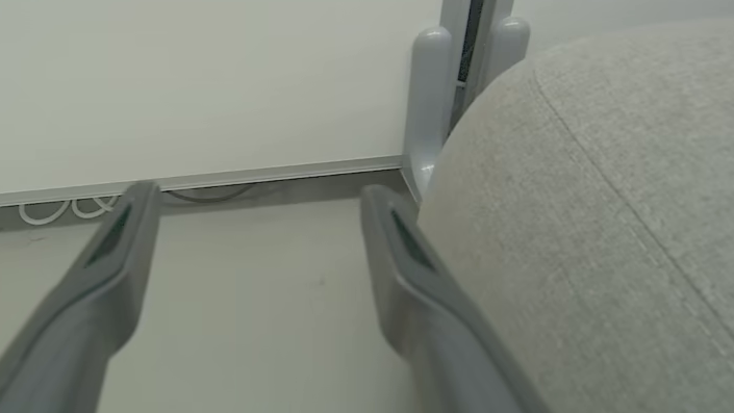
If you measured from the camera, how much farther would the spot at 227,276 be than the spot at 222,404 in millimeters? Don't use digits.
one hundred fourteen millimetres
The spot at 266,258 is it farther from camera than the spot at 646,120? Yes or no?
yes
What is the distance between the camera and the spot at 235,73 in millimeters? Don't use digits.
five hundred fourteen millimetres
Tell me how far it is between the spot at 646,120 and the spot at 230,327. [millimeters] Don't use digits.
four hundred thirty-three millimetres
Estimate how far from the lens the spot at 141,169 is. [millimeters] Don't use digits.
five hundred sixty-eight millimetres
